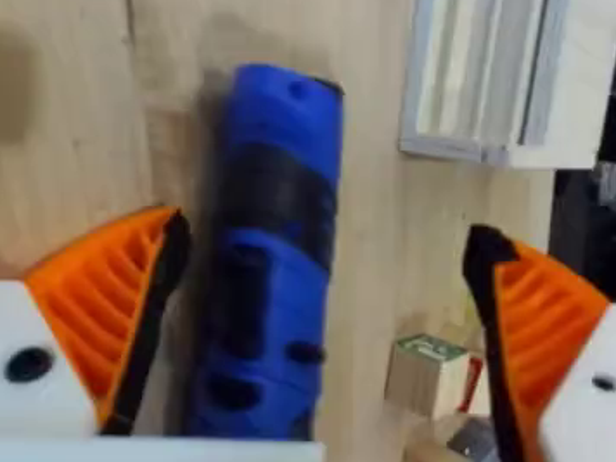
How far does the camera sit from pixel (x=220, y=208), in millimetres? Close to 200 millimetres.
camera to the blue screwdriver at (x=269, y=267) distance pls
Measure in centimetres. It's 19.2 centimetres away.
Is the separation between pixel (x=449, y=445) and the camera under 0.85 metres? yep
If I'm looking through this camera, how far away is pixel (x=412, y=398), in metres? That's 0.317 metres.
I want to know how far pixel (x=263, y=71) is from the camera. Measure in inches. The camera is 7.4 inches from pixel (x=263, y=71).
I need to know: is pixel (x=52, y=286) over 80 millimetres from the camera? yep
